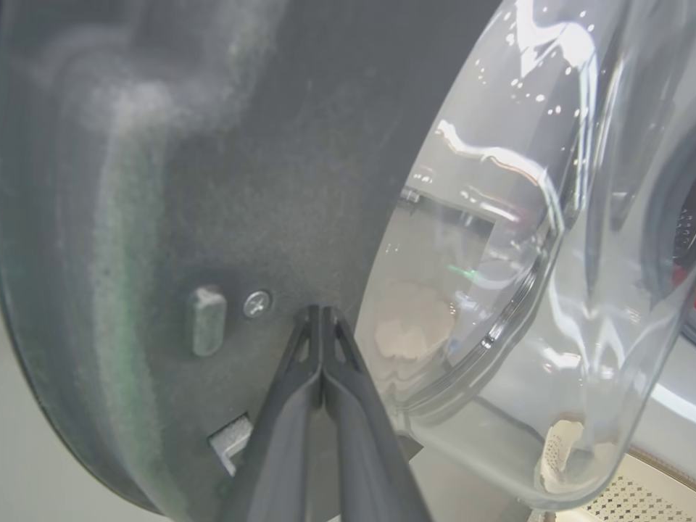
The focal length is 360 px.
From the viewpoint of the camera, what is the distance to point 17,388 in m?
0.436

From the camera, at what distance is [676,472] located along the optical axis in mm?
419

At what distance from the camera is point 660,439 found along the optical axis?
1.394ft

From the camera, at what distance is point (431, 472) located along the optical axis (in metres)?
0.503

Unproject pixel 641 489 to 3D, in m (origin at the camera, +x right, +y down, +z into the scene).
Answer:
(0.365, 0.284, 0.438)

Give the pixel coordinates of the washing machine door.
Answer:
[156,218]

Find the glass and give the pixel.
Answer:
(504,254)

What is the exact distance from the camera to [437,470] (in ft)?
1.663

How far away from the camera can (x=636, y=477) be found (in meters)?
0.439

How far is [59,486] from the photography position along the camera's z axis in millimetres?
369

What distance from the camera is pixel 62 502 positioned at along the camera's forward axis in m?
0.358

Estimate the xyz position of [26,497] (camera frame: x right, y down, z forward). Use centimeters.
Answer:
(-36.9, 27.4, 35.1)
